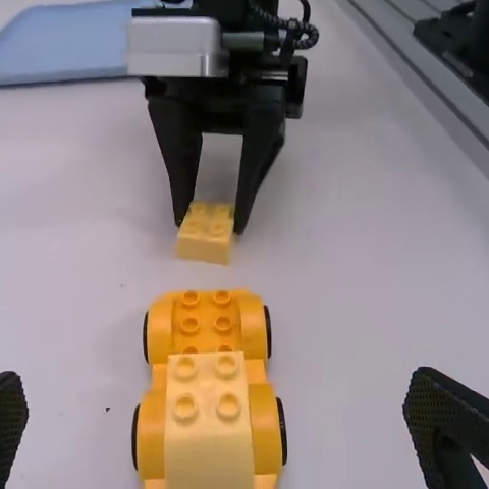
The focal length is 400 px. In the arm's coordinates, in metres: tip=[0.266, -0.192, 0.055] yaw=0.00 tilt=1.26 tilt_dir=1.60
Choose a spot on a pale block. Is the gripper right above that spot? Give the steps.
Pale block: at (208, 422)
Spot straight below the gripper: (233, 475)
Offset right in the picture ≈ -0.008 m
Offset up in the picture ≈ 0.016 m
Picture right, in the arm's axes = (cos(yaw), sin(yaw)) = (cos(0.00), sin(0.00)) = (1.000, 0.000)
Picture up, in the arm's axes = (-sin(yaw), cos(yaw)) = (0.000, 1.000)
Move = offset right × picture right + offset up × picture up = -0.008 × (1.000, 0.000) + 0.016 × (0.000, 1.000) = (-0.008, 0.016) m
Goal = tip + move = (0.266, -0.192) + (-0.008, 0.016) = (0.258, -0.176) m
Length of the move = √((-0.008)² + 0.016²) = 0.018 m
Lined up (within 0.02 m)? 0.018 < 0.02, so yes
